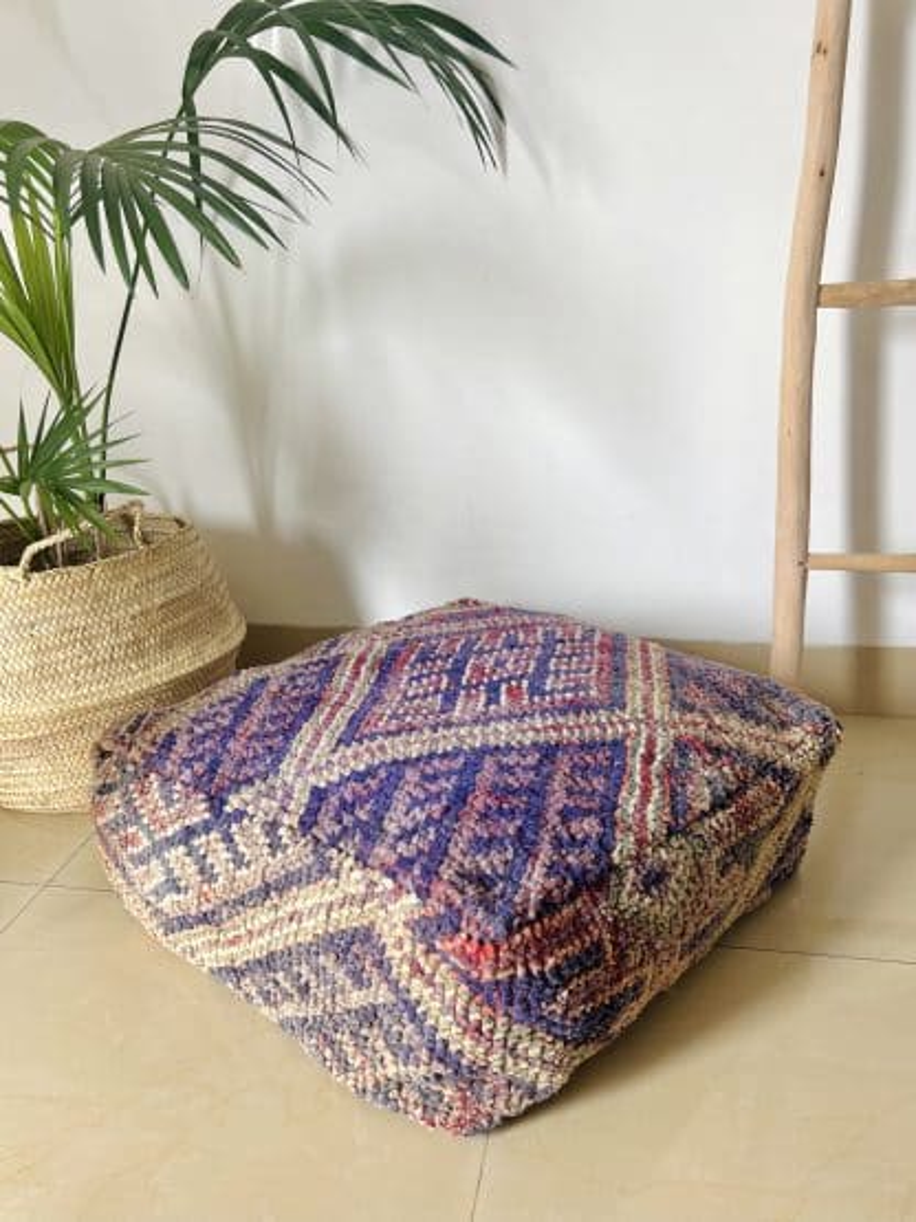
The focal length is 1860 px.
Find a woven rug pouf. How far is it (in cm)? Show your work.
Pixel: (459, 839)
Endpoints: (115, 879), (809, 806)
Size in the image = √((809 - 115)² + (879 - 806)²) = 698 px
Real size ≈ 72.0 cm
Depth = focal length · real size / size in the image = 1860 · 72.0 / 698 = 191.9 cm
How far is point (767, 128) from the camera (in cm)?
236.0
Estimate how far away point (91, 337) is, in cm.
267.2
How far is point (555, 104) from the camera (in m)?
2.393
